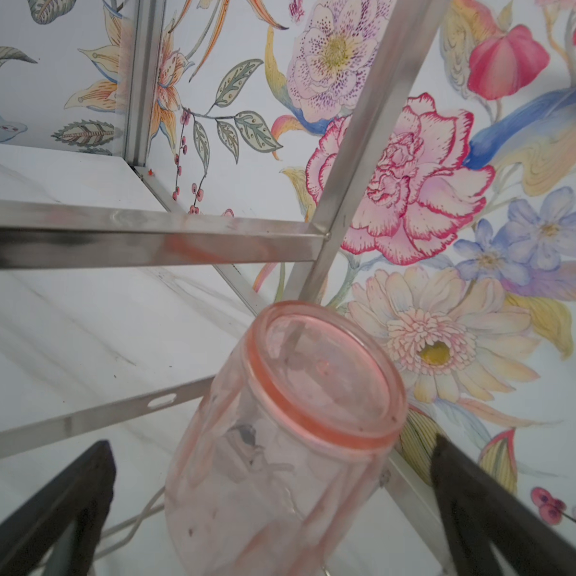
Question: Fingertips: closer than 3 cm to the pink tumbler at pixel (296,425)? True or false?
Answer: True

